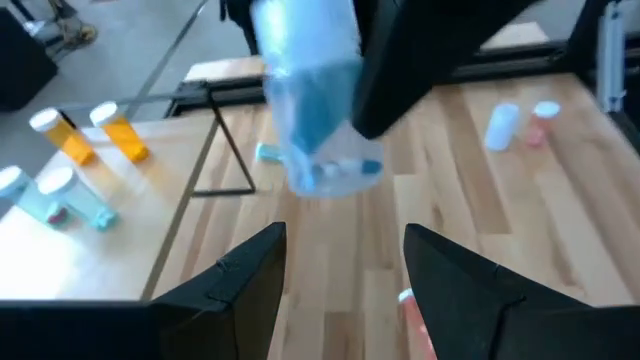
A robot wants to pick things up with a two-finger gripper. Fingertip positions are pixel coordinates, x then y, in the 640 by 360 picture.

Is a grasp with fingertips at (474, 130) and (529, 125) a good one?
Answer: No

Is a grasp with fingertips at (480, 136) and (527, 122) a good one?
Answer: No

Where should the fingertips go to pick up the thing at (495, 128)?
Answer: [[481, 124], [522, 132]]

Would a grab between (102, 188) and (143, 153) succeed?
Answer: No

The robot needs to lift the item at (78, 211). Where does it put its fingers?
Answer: [[56, 221], [106, 181]]

